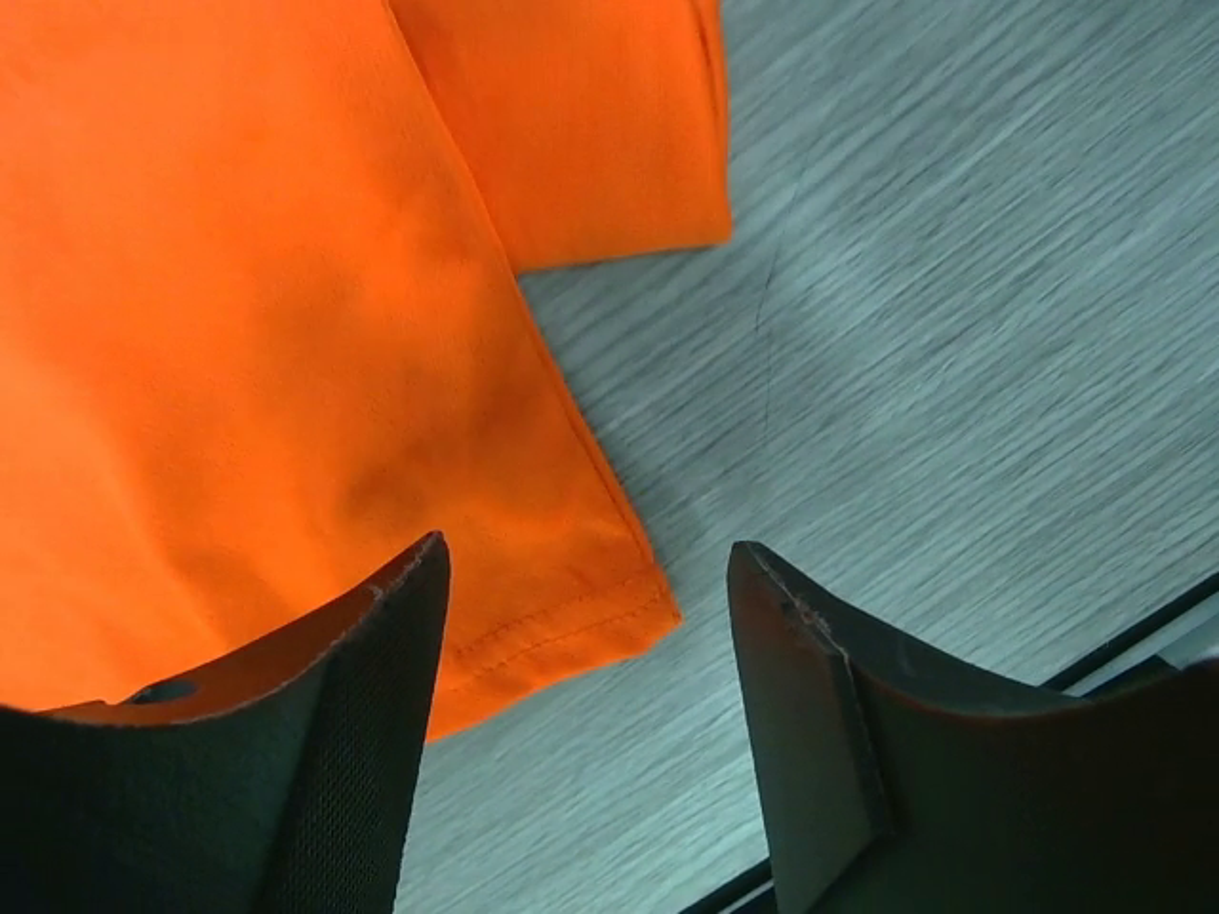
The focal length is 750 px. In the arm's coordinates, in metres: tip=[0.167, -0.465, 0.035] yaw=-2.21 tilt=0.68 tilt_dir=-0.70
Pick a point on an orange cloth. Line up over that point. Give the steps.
Orange cloth: pixel (277, 370)
Where the gripper would land: (591, 530)
Gap right in the picture: about -0.063 m
Gap up in the picture: about 0.036 m
Picture right, in the arm's axes = (cos(yaw), sin(yaw)) = (cos(-2.21), sin(-2.21)) = (-0.597, -0.803)
Picture up, in the arm's axes = (-sin(yaw), cos(yaw)) = (0.803, -0.597)
Move = gap right * picture right + gap up * picture up = -0.063 * (-0.597, -0.803) + 0.036 * (0.803, -0.597) = (0.067, 0.029) m
Goal = tip + move = (0.167, -0.465) + (0.067, 0.029) = (0.234, -0.436) m
Length of the move = sqrt(0.067^2 + 0.029^2) = 0.073 m
Already lined up (within 0.02 m)? 0.073 >= 0.02, so no
